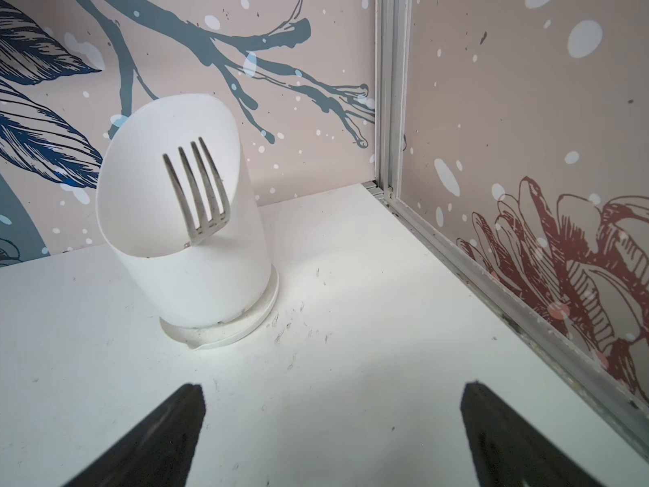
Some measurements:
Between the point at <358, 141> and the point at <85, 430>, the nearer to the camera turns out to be the point at <85, 430>.
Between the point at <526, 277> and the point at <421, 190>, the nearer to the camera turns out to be the point at <526, 277>.
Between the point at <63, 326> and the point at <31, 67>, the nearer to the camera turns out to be the point at <63, 326>.
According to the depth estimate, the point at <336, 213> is 42.3 centimeters from the camera.
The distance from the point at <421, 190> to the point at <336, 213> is 15.9 centimeters.
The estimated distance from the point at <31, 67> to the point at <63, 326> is 31.2 centimeters.
